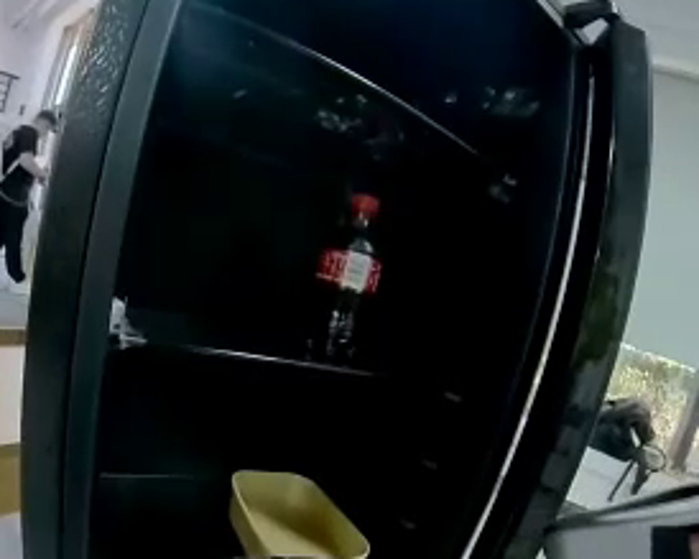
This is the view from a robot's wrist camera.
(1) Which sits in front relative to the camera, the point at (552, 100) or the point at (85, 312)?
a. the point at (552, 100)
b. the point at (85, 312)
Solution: b
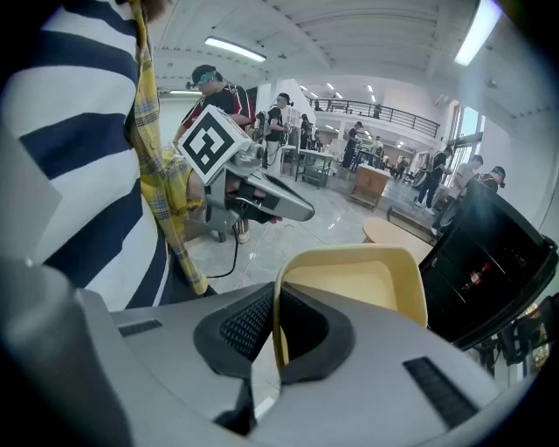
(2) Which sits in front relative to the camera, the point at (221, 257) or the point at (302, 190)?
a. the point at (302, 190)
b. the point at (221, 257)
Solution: b
